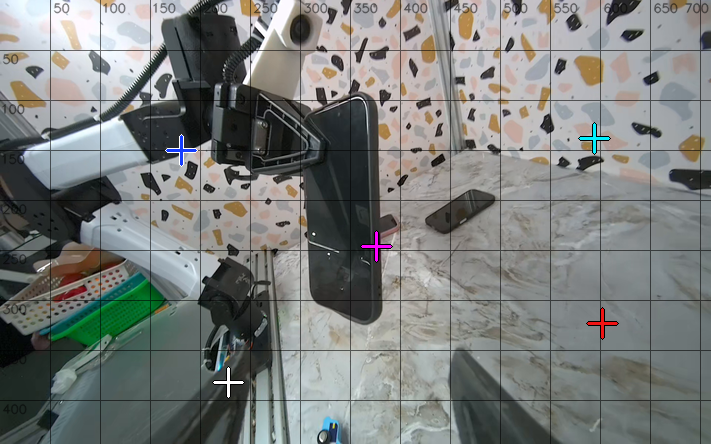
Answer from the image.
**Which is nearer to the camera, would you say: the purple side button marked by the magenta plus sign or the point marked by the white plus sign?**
The point marked by the white plus sign, it seems.

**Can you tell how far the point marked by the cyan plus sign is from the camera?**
Looks like 51.8 cm.

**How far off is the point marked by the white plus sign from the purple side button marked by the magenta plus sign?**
10.9 cm

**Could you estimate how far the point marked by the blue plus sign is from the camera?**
Around 28.7 cm.

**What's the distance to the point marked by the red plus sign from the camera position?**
Roughly 30.3 cm from the viewpoint.

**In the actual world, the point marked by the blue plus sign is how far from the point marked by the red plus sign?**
It's about 53.6 cm.

